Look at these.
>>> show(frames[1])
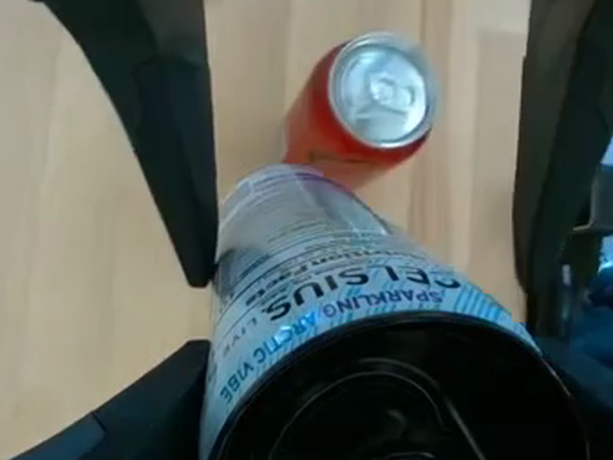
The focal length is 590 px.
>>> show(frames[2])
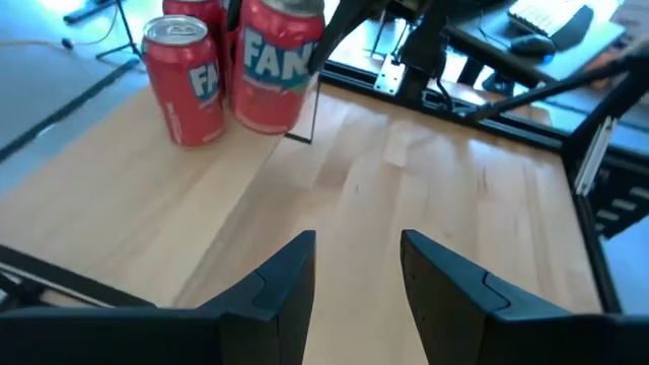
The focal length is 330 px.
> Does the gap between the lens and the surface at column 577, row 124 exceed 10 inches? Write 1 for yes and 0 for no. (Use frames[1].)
0
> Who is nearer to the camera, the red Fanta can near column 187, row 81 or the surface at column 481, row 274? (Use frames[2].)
It looks like the surface at column 481, row 274 is nearer.
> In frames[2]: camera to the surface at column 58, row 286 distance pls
8.9 inches from the camera.
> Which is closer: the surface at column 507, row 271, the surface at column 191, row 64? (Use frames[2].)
The surface at column 191, row 64 sits closer.
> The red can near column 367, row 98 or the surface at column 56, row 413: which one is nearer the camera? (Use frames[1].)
I'd say the red can near column 367, row 98.
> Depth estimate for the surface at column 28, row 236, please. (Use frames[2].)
Close to 10.9 inches.
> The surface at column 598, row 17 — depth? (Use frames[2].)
The surface at column 598, row 17 sits about 44.1 inches away.
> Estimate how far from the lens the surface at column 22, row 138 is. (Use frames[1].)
13.7 inches.
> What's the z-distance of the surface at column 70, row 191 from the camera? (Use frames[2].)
Depth: 12.2 inches.
